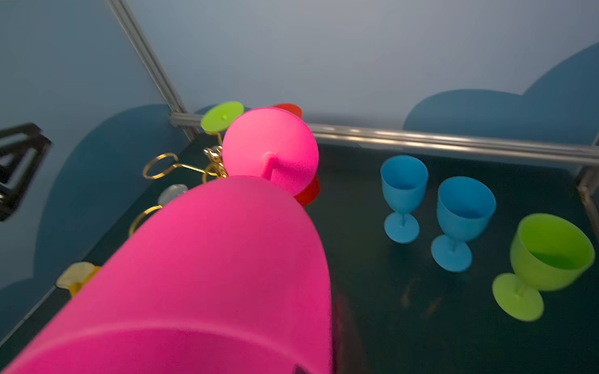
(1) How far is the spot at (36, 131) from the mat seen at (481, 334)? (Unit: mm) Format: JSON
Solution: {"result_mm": 718}
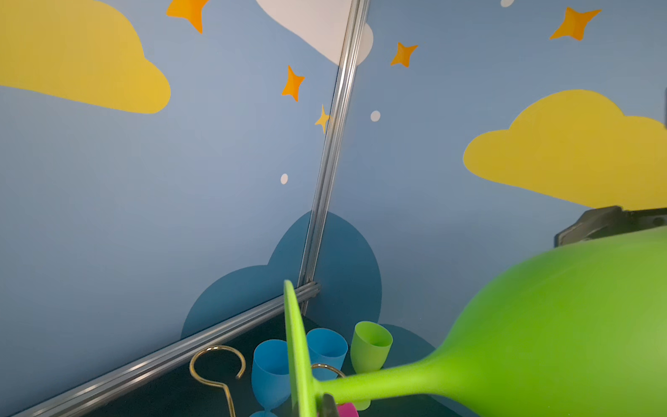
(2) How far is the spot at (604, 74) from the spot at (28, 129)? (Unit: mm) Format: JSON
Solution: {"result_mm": 853}
